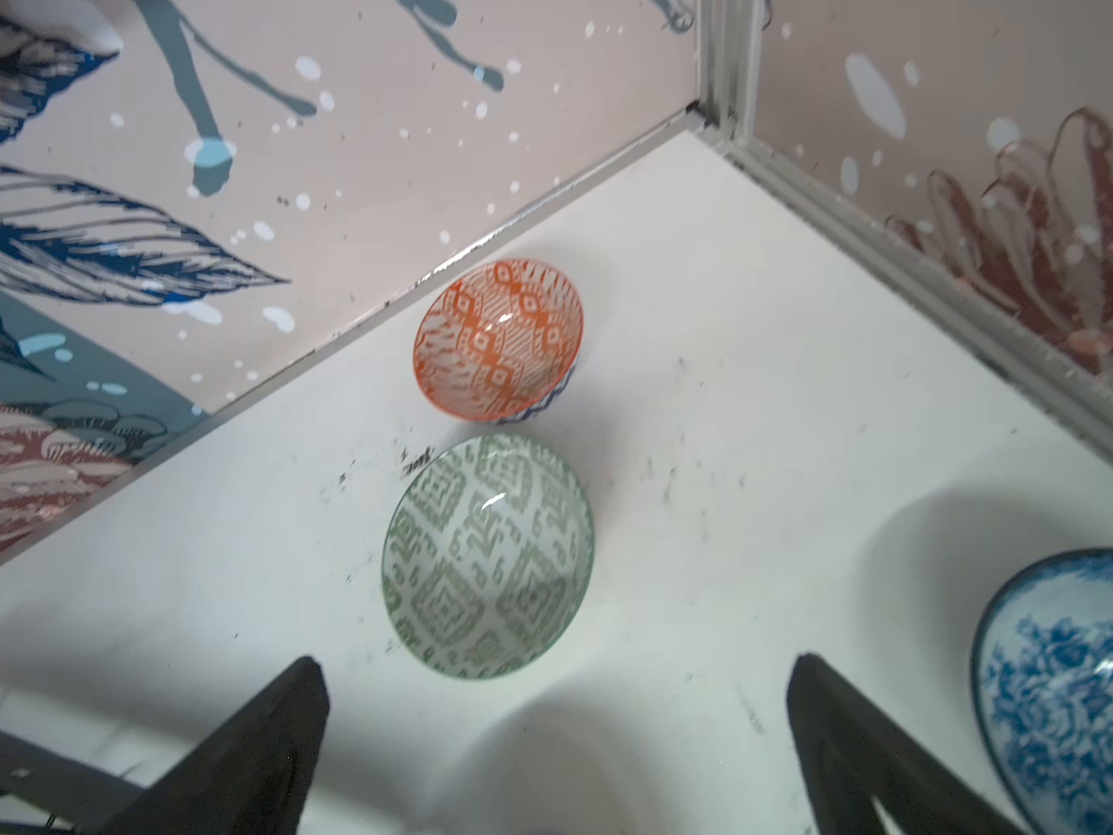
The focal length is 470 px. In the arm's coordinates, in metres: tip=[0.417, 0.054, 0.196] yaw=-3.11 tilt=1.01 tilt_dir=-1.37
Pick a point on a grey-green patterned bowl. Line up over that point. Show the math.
Grey-green patterned bowl: at (487, 543)
Where the gripper would land: (642, 689)
Gap right in the image ≈ -0.088 m
Gap up in the image ≈ 0.077 m
Image right, in the arm's axes = (cos(yaw), sin(yaw)) = (cos(-3.11), sin(-3.11)) = (-1.000, -0.032)
Image up, in the arm's axes = (-sin(yaw), cos(yaw)) = (0.032, -1.000)
Move = gap right × image right + gap up × image up = -0.088 × (-1.000, -0.032) + 0.077 × (0.032, -1.000) = (0.090, -0.074) m
Target = tip + move = (0.417, 0.054) + (0.090, -0.074) = (0.507, -0.020) m
Length of the move = √(0.090² + (-0.074)²) = 0.117 m
Lined up already (within 0.02 m)? 0.117 ≥ 0.02, so no
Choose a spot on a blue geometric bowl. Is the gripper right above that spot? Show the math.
Blue geometric bowl: at (1100, 645)
Where the gripper would land: (642, 689)
Gap right in the image ≈ 0.192 m
Gap up in the image ≈ 0.012 m
Image right, in the arm's axes = (cos(yaw), sin(yaw)) = (cos(-3.11), sin(-3.11)) = (-1.000, -0.032)
Image up, in the arm's axes = (-sin(yaw), cos(yaw)) = (0.032, -1.000)
Move = gap right × image right + gap up × image up = 0.192 × (-1.000, -0.032) + 0.012 × (0.032, -1.000) = (-0.192, -0.018) m
Target = tip + move = (0.417, 0.054) + (-0.192, -0.018) = (0.225, 0.036) m
Length of the move = √((-0.192)² + (-0.018)²) = 0.193 m
Lined up (within 0.02 m)? 0.193 ≥ 0.02, so no
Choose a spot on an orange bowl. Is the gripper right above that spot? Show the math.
Orange bowl: at (501, 325)
Where the gripper would land: (642, 689)
Gap right in the image ≈ -0.080 m
Gap up in the image ≈ 0.226 m
Image right, in the arm's axes = (cos(yaw), sin(yaw)) = (cos(-3.11), sin(-3.11)) = (-1.000, -0.032)
Image up, in the arm's axes = (-sin(yaw), cos(yaw)) = (0.032, -1.000)
Move = gap right × image right + gap up × image up = -0.080 × (-1.000, -0.032) + 0.226 × (0.032, -1.000) = (0.087, -0.223) m
Target = tip + move = (0.417, 0.054) + (0.087, -0.223) = (0.504, -0.169) m
Length of the move = √(0.087² + (-0.223)²) = 0.239 m
Lined up (within 0.02 m)? 0.239 ≥ 0.02, so no
